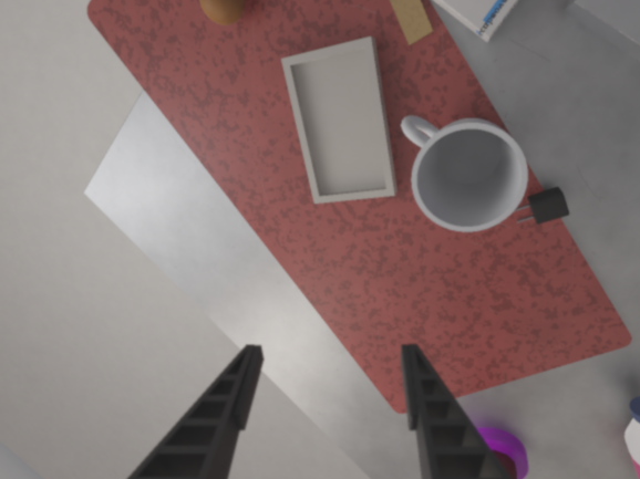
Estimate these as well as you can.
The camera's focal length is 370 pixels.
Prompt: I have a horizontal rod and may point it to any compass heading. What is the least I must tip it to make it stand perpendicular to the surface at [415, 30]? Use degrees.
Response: 90 degrees

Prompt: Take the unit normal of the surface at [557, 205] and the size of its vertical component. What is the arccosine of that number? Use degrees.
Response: 1 degree

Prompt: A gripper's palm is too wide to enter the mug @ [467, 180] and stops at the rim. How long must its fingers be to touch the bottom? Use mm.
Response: 107 mm

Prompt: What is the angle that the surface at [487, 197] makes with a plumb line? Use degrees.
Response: 4 degrees

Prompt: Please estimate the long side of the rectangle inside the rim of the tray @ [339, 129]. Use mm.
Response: 140 mm

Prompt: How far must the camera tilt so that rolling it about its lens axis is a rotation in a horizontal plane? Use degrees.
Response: 32 degrees

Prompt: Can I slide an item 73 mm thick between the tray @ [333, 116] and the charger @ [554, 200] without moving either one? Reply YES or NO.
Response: YES

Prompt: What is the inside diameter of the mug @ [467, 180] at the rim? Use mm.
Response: 77 mm

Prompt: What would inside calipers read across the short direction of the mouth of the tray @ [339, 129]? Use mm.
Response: 80 mm

